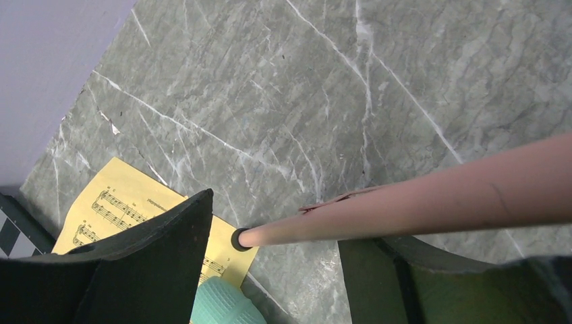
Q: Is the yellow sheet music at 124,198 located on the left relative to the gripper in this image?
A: yes
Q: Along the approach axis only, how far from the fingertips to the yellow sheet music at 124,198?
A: ~8.5 cm
